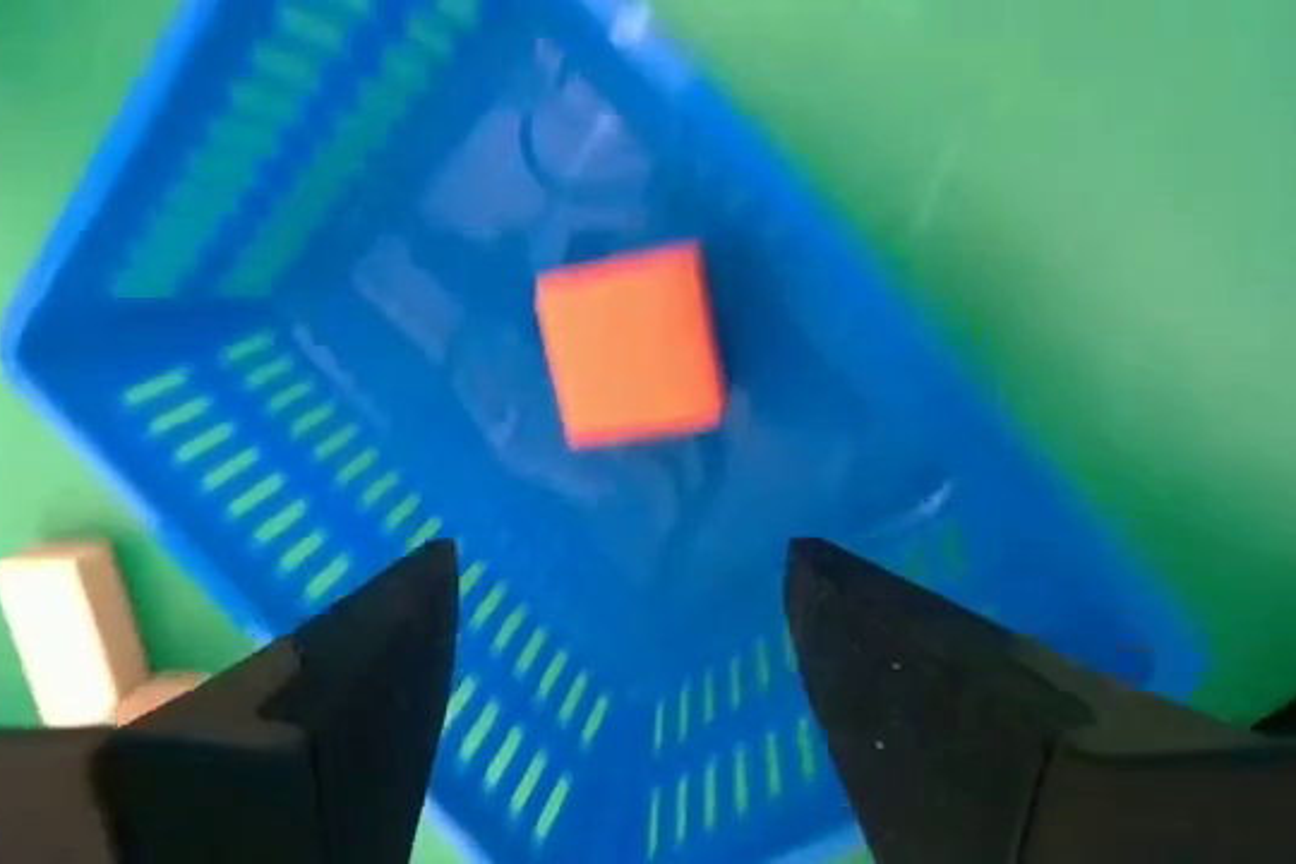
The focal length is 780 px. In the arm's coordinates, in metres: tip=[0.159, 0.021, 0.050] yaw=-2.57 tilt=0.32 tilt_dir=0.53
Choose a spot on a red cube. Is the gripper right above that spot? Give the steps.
Red cube: at (630, 342)
Going straight down, the gripper lands at: (684, 435)
Gap right in the image: about -0.008 m
Gap up in the image: about 0.023 m
Image right, in the arm's axes = (cos(yaw), sin(yaw)) = (cos(-2.57), sin(-2.57)) = (-0.841, -0.541)
Image up, in the arm's axes = (-sin(yaw), cos(yaw)) = (0.541, -0.841)
Move = gap right * image right + gap up * image up = -0.008 * (-0.841, -0.541) + 0.023 * (0.541, -0.841) = (0.019, -0.015) m
New position = tip + move = (0.159, 0.021) + (0.019, -0.015) = (0.178, 0.006) m
Length of the move = sqrt(0.019^2 + (-0.015)^2) = 0.024 m
Lined up (within 0.02 m)? 0.024 >= 0.02, so no
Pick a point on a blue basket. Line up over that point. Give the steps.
Blue basket: at (255, 361)
Going straight down, the gripper lands at: (684, 435)
Gap right in the image: about -0.094 m
Gap up in the image: about 0.011 m
Image right, in the arm's axes = (cos(yaw), sin(yaw)) = (cos(-2.57), sin(-2.57)) = (-0.841, -0.541)
Image up, in the arm's axes = (-sin(yaw), cos(yaw)) = (0.541, -0.841)
Move = gap right * image right + gap up * image up = -0.094 * (-0.841, -0.541) + 0.011 * (0.541, -0.841) = (0.085, 0.042) m
New position = tip + move = (0.159, 0.021) + (0.085, 0.042) = (0.244, 0.063) m
Length of the move = sqrt(0.085^2 + 0.042^2) = 0.095 m
Lined up to begin with (within 0.02 m)? 0.095 >= 0.02, so no
